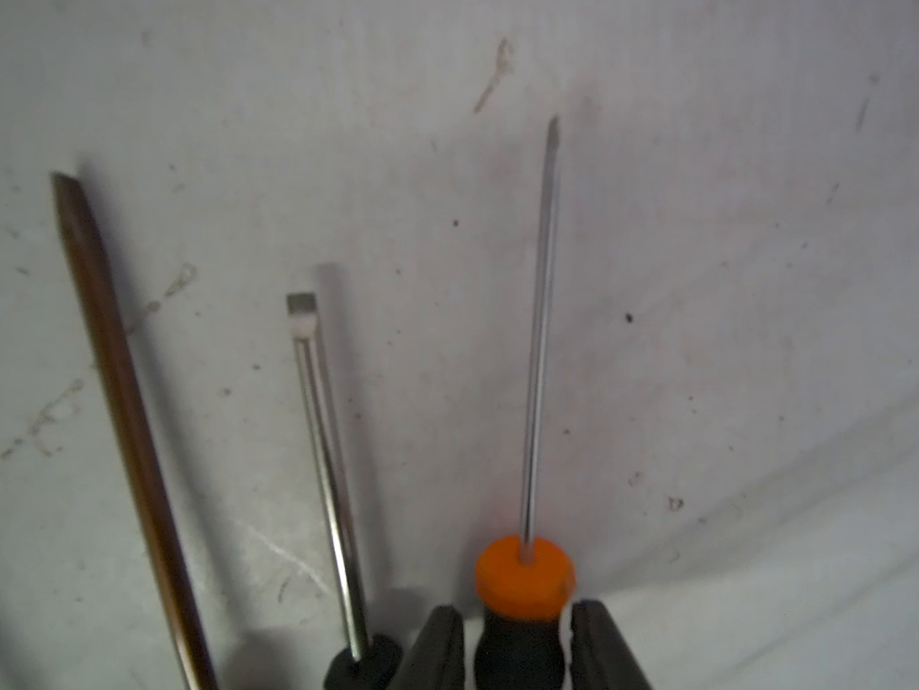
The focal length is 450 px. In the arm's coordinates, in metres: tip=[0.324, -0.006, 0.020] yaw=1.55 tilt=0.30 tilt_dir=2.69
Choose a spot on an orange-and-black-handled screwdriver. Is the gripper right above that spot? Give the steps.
Orange-and-black-handled screwdriver: at (519, 591)
Where the gripper would land: (518, 630)
Offset right in the image ~ 0.000 m
Offset up in the image ~ 0.013 m
Image right, in the arm's axes = (cos(yaw), sin(yaw)) = (cos(1.55), sin(1.55)) = (0.021, 1.000)
Image up, in the arm's axes = (-sin(yaw), cos(yaw)) = (-1.000, 0.021)
Move = offset right * image right + offset up * image up = 0.000 * (0.021, 1.000) + 0.013 * (-1.000, 0.021) = (-0.013, 0.000) m
New position = tip + move = (0.324, -0.006) + (-0.013, 0.000) = (0.311, -0.006) m
Length of the move = sqrt((-0.013)**2 + 0.000**2) = 0.013 m
Lined up (within 0.02 m)? 0.013 < 0.02, so yes
